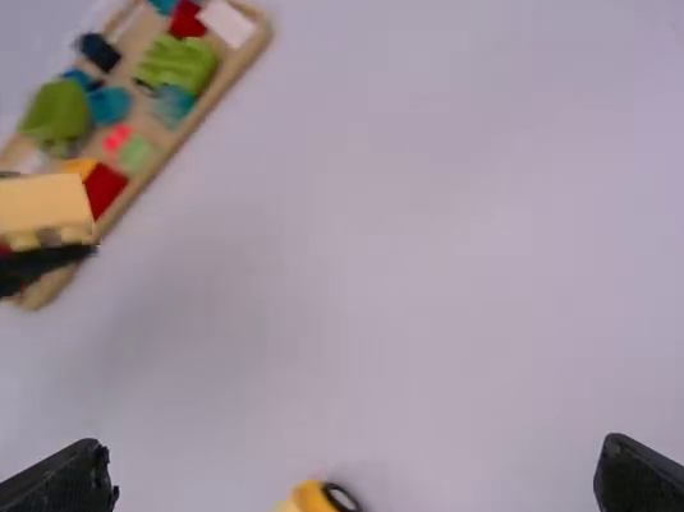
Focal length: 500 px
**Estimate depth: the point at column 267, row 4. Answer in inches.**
About 20.8 inches

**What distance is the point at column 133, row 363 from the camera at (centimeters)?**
About 40.3 centimeters

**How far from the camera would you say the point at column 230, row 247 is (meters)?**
About 0.408 meters

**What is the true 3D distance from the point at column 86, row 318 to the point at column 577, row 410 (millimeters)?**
About 405 millimeters

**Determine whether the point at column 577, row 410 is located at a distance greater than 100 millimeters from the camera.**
Yes

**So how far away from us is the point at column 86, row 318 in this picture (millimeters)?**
About 450 millimeters

